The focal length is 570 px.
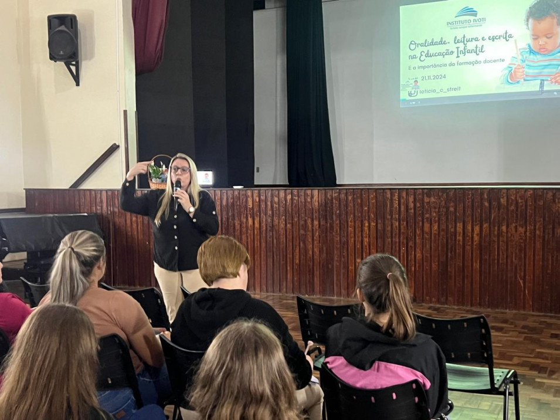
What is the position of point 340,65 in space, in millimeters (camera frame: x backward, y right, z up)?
(-8992, 955, 2277)

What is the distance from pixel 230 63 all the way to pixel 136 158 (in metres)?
1.94

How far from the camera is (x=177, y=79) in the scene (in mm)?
7855

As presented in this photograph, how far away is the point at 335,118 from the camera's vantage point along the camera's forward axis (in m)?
9.11

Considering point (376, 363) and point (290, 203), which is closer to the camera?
point (376, 363)

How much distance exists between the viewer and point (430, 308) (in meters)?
5.23

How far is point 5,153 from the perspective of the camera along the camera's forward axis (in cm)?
745

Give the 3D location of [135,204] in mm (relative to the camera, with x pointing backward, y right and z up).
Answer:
(-3779, -963, 37)

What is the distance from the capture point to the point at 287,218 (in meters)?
5.88

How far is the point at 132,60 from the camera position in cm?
718

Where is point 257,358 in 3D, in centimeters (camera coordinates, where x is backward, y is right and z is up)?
(-117, -5, -30)

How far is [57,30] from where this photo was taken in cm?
694

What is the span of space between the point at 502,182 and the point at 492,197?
313 centimetres

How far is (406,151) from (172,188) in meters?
5.54

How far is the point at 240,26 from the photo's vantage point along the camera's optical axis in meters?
8.11

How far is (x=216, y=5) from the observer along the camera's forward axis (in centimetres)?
776

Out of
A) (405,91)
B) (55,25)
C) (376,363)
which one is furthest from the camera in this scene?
(405,91)

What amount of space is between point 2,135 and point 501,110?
670cm

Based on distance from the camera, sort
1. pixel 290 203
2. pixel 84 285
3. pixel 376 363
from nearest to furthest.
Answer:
pixel 376 363 < pixel 84 285 < pixel 290 203

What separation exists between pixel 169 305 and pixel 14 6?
5723 millimetres

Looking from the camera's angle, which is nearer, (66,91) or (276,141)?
(66,91)

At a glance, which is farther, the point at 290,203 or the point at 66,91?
the point at 66,91

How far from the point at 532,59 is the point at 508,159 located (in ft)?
4.51
